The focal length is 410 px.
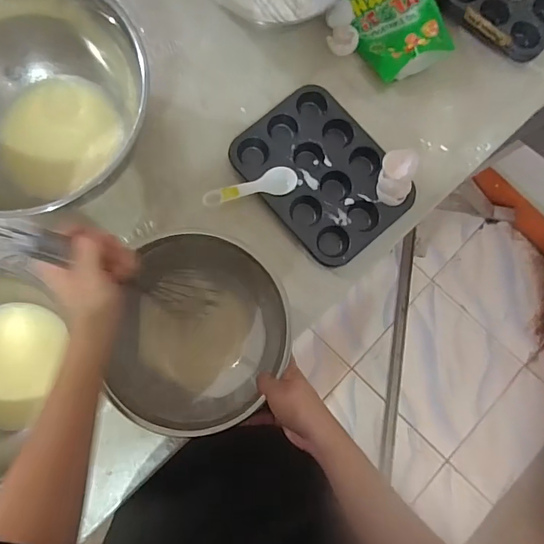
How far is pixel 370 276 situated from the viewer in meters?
1.34

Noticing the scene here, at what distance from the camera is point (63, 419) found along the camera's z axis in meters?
0.33

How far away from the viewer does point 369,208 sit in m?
0.62

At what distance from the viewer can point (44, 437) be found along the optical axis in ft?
1.04

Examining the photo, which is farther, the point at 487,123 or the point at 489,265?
the point at 489,265

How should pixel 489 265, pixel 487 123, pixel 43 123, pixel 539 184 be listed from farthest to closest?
pixel 489 265 → pixel 539 184 → pixel 487 123 → pixel 43 123

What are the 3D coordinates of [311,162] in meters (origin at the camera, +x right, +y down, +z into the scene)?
(0.059, -0.169, 0.636)

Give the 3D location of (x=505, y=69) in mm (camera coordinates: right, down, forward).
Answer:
(374, -327, 688)

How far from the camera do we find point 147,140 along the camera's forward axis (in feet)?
2.05

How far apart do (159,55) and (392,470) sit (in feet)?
3.98

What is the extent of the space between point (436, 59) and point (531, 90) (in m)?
0.15

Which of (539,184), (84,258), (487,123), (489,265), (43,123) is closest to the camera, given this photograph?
(84,258)

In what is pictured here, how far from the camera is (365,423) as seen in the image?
1296 millimetres

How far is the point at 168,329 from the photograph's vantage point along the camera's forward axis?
56.8 cm

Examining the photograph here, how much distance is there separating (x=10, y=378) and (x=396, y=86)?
75.2 centimetres

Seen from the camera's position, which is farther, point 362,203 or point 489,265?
point 489,265

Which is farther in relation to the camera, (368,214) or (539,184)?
(539,184)

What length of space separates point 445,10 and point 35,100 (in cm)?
65.8

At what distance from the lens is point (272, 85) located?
659mm

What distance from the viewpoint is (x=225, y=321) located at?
57.5cm

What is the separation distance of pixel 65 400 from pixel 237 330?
27.6 centimetres

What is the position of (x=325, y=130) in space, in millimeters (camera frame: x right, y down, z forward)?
(81, -219, 640)

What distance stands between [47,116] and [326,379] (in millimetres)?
1046
